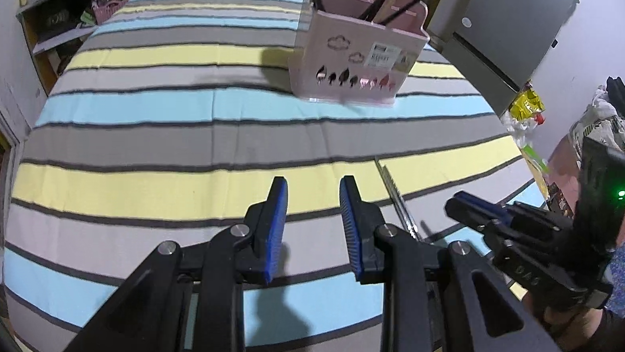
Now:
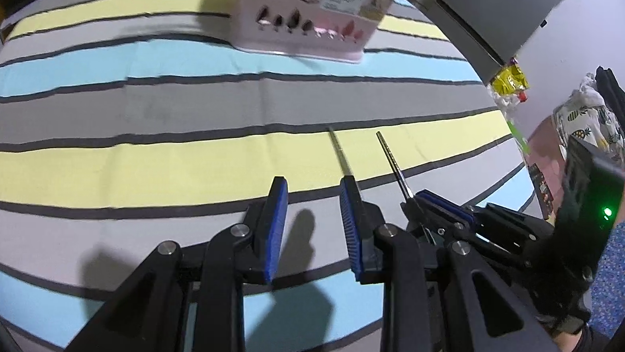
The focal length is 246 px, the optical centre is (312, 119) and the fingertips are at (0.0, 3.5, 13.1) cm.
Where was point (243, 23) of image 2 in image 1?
[305, 79]
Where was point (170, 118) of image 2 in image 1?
[256, 151]
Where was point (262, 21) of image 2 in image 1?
[320, 77]
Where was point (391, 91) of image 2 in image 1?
[418, 128]
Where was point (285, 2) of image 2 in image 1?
[338, 63]
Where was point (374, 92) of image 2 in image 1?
[405, 129]
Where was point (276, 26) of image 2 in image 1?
[330, 81]
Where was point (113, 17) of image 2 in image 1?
[183, 63]
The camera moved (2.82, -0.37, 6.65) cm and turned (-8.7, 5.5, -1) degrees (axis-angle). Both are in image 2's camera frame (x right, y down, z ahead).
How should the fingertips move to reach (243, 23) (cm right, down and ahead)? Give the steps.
In image 1: (305, 79)
Lens distortion: too large to triangulate
Depth by eye ~ 20.0 cm
Right of the camera ~ -6.1 cm
Down from the camera ~ -8.5 cm
From the fingertips = (right, down, depth) - fingertips = (-6.1, -8.5, 20.0) - (0.0, 3.5, 13.1) = (-6.1, -12.0, 6.9) cm
Between the fingers? no
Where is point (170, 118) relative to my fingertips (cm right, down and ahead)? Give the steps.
In image 1: (256, 151)
Lens distortion: too large to triangulate
Depth by eye ~ 15.4 cm
Right of the camera ~ -10.1 cm
Down from the camera ~ -0.1 cm
From the fingertips = (right, down, depth) - fingertips = (-10.1, -0.1, 15.4) - (0.0, 3.5, 13.1) = (-10.1, -3.6, 2.3) cm
Between the fingers? no
